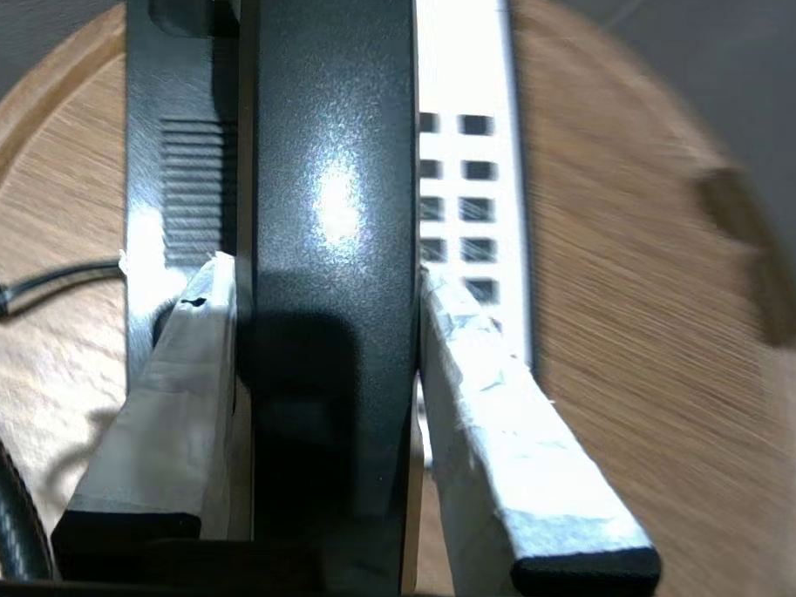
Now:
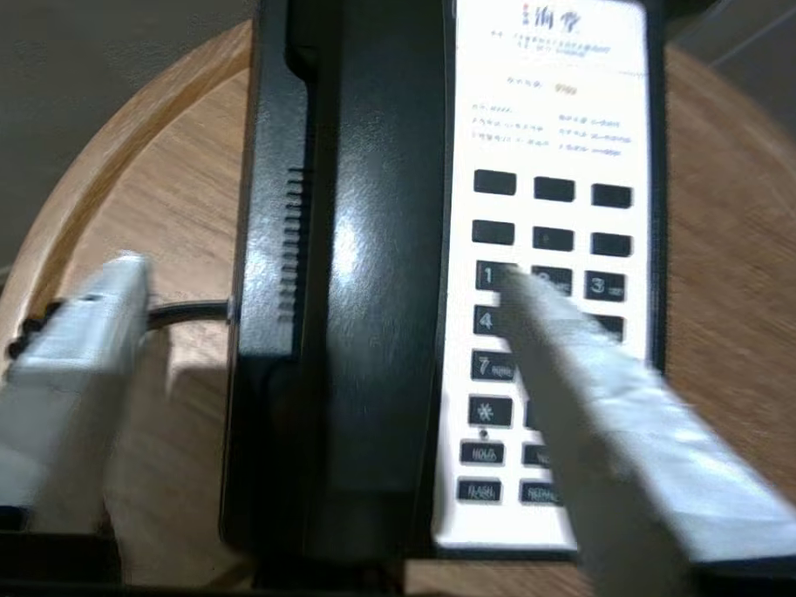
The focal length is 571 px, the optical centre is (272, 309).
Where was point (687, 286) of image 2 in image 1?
[575, 219]
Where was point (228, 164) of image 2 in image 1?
[120, 141]
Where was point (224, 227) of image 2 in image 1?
[121, 203]
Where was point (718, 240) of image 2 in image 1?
[599, 174]
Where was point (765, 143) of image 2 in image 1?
[631, 81]
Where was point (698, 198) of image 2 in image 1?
[578, 137]
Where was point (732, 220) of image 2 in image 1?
[610, 155]
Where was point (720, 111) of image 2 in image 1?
[589, 54]
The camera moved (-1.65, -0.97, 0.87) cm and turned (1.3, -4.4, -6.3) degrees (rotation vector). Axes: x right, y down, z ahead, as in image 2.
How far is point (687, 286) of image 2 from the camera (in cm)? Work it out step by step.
Same point in image 1: (575, 219)
Lens distortion: small
Corrected for the turn = (575, 219) rotated by (-1.3, 4.4, 6.3) degrees = (641, 266)
Shift in x = 641 - 687 = -46 px
Pixels from centre = 641 - 272 = 369 px
Depth = (focal length · move right - pixels from centre · move ahead) / shift = (571 · (-1.65) - 369 · 0.87) / (-46) = (-942.15 - 321.03) / (-46) = -1263.18 / (-46) = 27.5 cm
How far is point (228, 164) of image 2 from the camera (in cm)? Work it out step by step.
Same point in image 1: (120, 141)
Lens distortion: small
Corrected for the turn = (120, 141) rotated by (-1.3, 4.4, 6.3) degrees = (185, 145)
Shift in x = 185 - 228 = -43 px
Pixels from centre = 185 - 272 = -87 px
Depth = (focal length · move right - pixels from centre · move ahead) / shift = (571 · (-1.65) - (-87) · 0.87) / (-43) = (-942.15 - (-75.69)) / (-43) = -866.46 / (-43) = 20.2 cm
